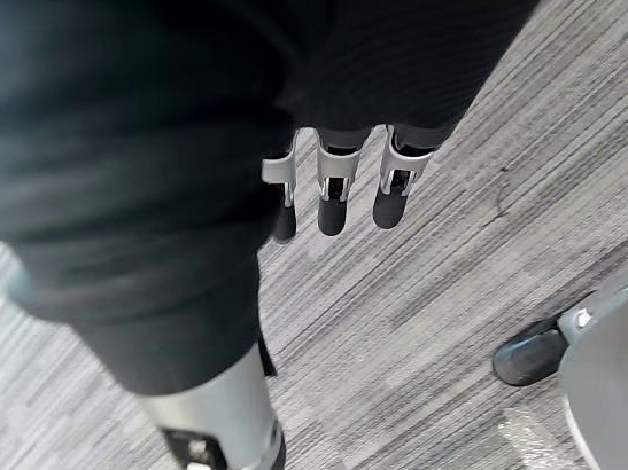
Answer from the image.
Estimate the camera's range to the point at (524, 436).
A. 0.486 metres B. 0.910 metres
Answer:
A.
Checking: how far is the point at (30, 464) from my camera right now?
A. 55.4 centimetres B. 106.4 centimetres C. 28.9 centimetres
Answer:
B.
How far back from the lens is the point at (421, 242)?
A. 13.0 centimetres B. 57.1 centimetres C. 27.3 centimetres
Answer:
B.
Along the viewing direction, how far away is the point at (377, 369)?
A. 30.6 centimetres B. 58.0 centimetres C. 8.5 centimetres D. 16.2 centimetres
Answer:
B.
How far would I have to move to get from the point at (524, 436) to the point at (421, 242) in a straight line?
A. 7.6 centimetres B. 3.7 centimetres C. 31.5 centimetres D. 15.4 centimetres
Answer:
C.
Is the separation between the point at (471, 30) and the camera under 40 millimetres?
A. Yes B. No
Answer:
B.
